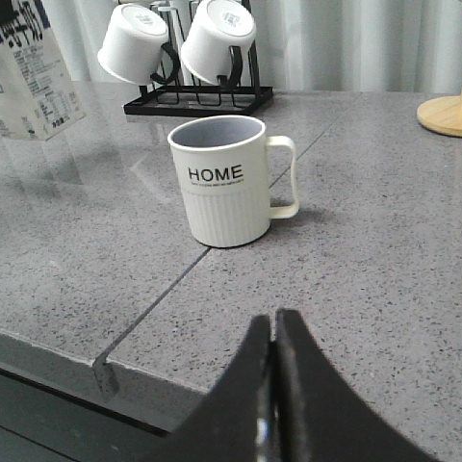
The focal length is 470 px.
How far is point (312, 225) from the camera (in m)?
0.441
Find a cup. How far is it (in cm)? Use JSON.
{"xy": [220, 159], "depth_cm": 37.2}
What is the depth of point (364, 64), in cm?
77.7
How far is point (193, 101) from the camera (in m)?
0.808
